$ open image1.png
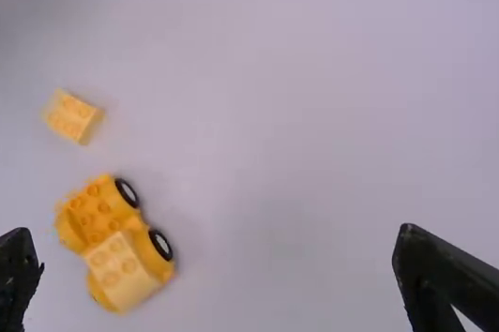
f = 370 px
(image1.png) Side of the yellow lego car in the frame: left.
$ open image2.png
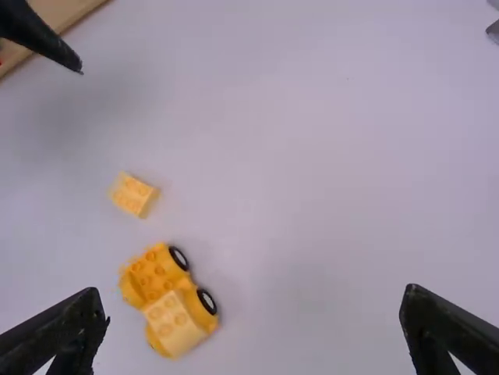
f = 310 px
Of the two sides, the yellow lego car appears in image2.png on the left.
